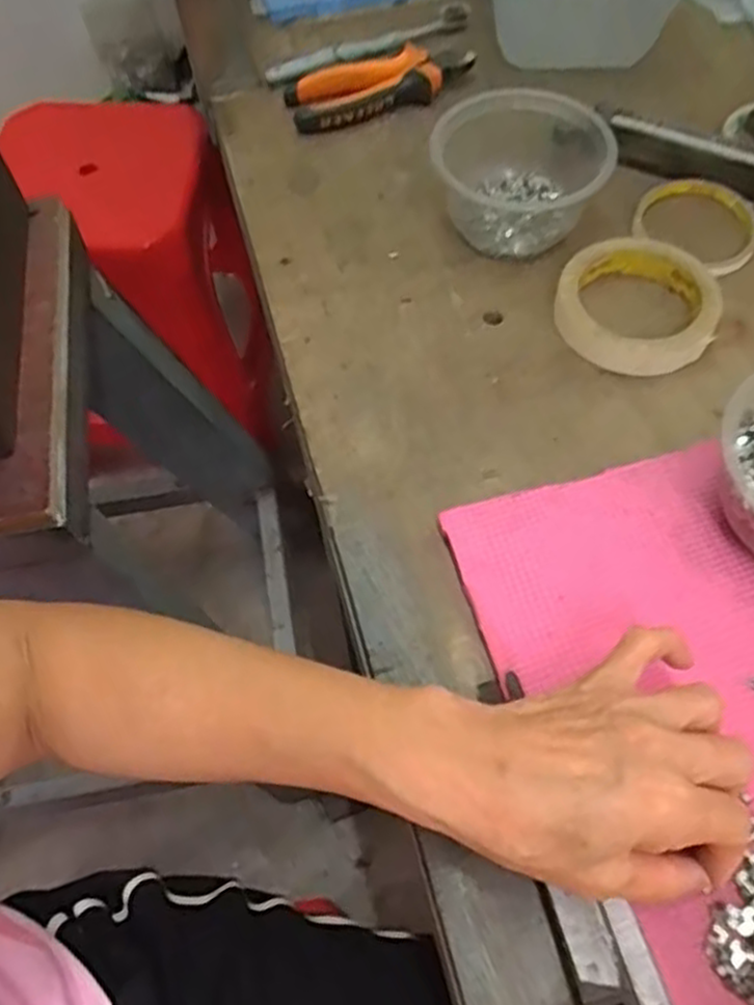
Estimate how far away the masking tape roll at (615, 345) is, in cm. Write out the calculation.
Edges: (553, 310), (723, 310)
True span parallel to the image plane ≈ 10.7 cm
Span in the image = 723 − 553 = 170 px
Focal length ≈ 780 px
Distance = focal length × true span ÷ span in the image = 780 × 10.7 ÷ 170 = 49.1 cm
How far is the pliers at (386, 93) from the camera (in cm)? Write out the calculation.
Edges: (296, 129), (476, 61)
True span parallel to the image plane ≈ 15.2 cm
Span in the image = √((476 − 296)² + (129 − 61)²) = 192 px
Distance = focal length × true span ÷ span in the image = 780 × 15.2 ÷ 192 = 61.8 cm
